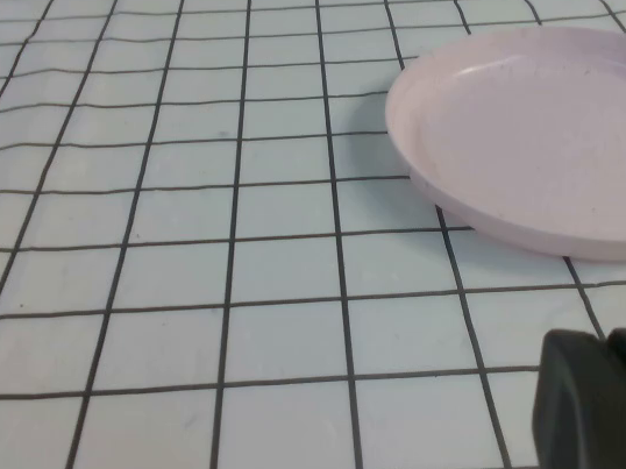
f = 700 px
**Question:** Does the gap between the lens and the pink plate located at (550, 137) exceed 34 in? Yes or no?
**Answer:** No.

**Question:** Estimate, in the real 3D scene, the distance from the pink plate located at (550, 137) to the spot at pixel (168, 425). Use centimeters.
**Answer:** 23.9 cm.

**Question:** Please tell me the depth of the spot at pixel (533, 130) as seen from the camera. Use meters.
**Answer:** 0.370 m.

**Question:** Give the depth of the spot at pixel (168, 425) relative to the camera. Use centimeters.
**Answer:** 25.5 cm.

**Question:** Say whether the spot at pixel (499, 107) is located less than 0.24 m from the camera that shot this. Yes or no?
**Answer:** No.

